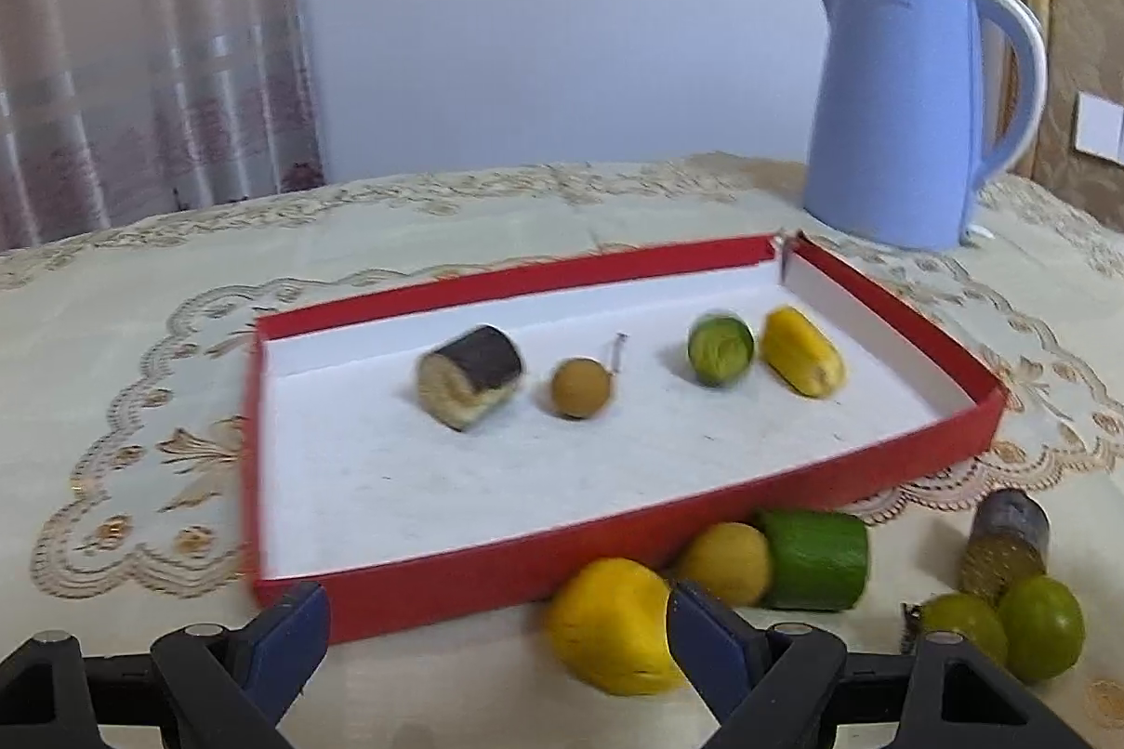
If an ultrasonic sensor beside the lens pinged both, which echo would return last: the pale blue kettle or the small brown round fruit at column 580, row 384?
The pale blue kettle.

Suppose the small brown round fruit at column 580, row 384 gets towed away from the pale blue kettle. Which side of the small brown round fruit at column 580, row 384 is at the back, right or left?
Right.

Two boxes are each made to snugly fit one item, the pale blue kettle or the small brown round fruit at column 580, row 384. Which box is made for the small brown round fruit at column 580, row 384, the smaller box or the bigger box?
The smaller box.

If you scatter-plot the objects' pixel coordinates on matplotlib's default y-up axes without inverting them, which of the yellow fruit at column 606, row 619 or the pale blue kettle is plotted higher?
The yellow fruit.

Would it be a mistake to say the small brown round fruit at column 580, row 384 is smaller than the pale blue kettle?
No.

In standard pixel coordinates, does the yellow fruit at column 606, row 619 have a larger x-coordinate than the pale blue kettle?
No.

